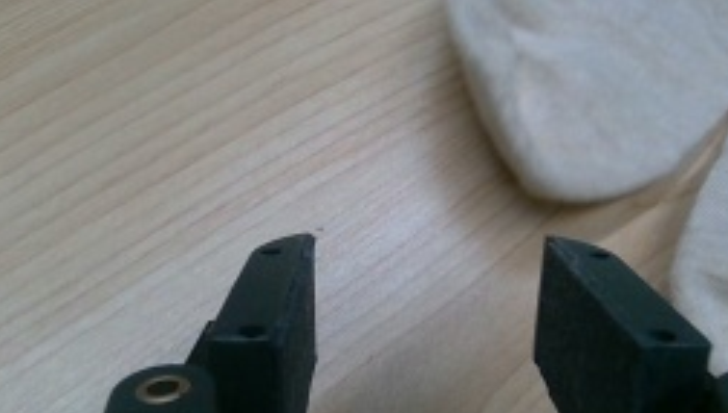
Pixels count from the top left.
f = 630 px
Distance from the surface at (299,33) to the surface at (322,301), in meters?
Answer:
0.083 m
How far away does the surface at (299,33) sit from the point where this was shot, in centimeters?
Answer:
18.0 cm
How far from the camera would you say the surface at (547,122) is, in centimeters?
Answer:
16.2 cm
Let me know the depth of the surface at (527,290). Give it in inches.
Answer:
5.4 in
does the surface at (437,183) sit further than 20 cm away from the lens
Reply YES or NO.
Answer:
NO
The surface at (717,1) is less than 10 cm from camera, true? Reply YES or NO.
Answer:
NO
